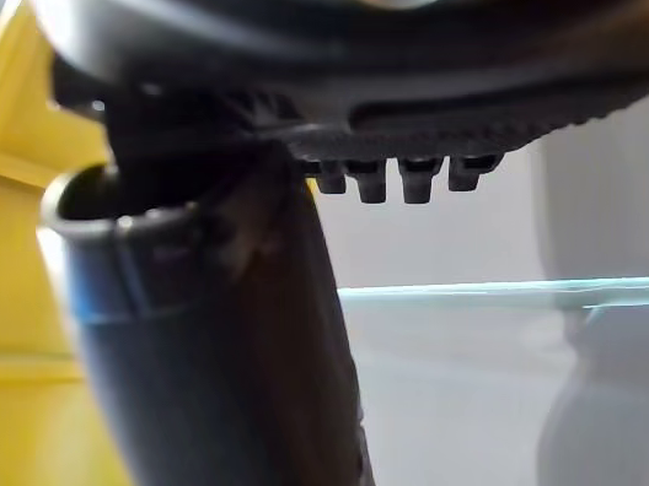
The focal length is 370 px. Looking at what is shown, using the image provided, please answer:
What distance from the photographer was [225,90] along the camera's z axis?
0.071 m

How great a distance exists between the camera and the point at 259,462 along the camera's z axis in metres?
0.078

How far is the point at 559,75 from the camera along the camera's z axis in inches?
2.45

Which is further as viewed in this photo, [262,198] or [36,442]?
[36,442]

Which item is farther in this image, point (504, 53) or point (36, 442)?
point (36, 442)

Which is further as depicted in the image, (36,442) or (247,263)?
(36,442)

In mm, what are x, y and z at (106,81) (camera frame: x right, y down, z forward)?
(-38, -28, 68)

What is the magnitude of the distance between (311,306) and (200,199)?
0.109 ft

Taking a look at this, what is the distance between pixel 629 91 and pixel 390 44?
0.147ft

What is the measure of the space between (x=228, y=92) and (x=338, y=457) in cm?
8.6

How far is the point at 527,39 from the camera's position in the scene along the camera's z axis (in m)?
0.059

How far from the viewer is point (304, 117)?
0.075m

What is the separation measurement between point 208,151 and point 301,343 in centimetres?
4.4

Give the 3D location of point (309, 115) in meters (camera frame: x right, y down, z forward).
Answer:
(-0.003, -0.026, 0.075)

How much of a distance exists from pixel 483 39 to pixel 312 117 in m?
0.034

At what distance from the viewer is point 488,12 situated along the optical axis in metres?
0.057

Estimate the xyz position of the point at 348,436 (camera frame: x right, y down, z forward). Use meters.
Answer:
(0.006, 0.049, 0.094)

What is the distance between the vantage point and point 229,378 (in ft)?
0.240

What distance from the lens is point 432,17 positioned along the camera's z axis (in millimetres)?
58

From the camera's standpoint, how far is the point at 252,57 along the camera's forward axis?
0.212 feet
